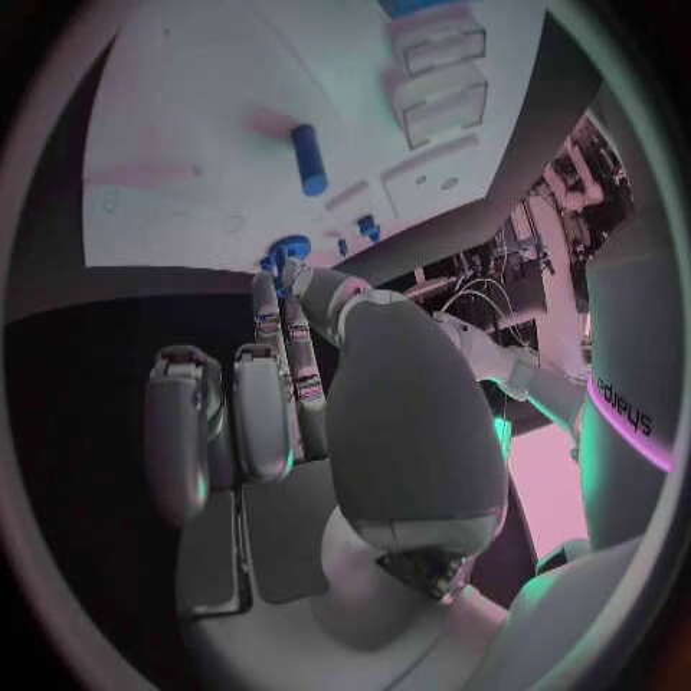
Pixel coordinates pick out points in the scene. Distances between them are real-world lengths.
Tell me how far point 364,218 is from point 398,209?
0.052 metres

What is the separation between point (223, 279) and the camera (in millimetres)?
279

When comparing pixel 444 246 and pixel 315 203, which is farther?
pixel 444 246

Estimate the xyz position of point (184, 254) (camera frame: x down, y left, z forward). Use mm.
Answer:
(-84, 181, 174)

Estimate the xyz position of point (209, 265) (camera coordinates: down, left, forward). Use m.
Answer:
(-0.085, 0.177, 0.219)

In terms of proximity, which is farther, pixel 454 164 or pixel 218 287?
pixel 218 287

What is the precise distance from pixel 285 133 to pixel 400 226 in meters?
0.259

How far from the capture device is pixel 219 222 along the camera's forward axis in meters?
0.159

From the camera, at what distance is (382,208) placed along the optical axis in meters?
0.231

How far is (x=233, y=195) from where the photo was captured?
0.135 metres

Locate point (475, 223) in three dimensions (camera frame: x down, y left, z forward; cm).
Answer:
(-23.0, -32.0, 36.4)

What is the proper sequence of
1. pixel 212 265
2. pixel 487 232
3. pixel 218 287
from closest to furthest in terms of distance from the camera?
pixel 212 265 < pixel 218 287 < pixel 487 232

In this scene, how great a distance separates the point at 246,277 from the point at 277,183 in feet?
0.657

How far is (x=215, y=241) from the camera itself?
0.596 feet

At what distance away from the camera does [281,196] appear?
0.162 meters

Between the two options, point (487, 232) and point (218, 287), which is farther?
point (487, 232)

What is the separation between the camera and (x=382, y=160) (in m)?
0.153

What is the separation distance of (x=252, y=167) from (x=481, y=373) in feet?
1.618

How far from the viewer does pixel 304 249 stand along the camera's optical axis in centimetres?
26.3

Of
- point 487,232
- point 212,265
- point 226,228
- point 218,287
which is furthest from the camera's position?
point 487,232

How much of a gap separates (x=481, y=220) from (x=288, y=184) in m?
0.444

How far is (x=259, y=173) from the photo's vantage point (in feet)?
0.408

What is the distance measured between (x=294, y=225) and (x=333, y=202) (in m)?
0.053
